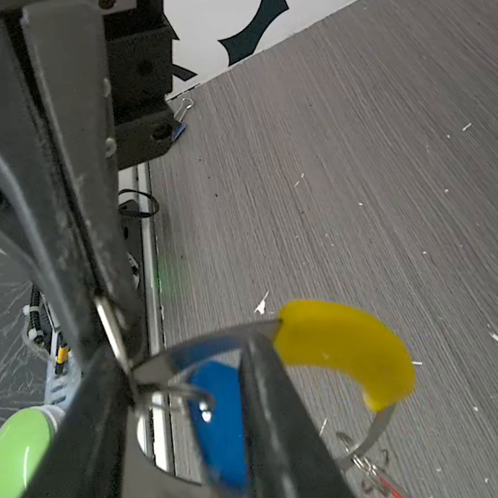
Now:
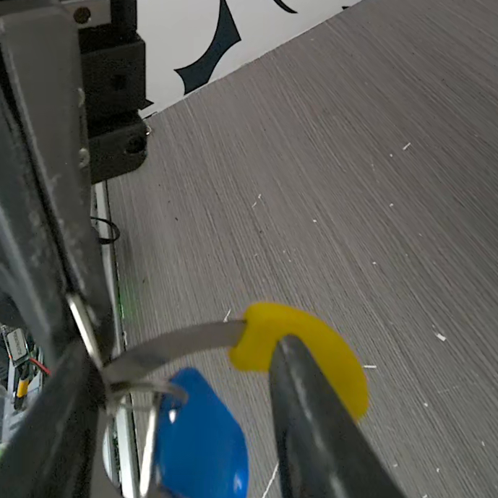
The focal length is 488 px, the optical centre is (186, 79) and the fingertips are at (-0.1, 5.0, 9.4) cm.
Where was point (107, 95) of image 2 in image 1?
[133, 81]
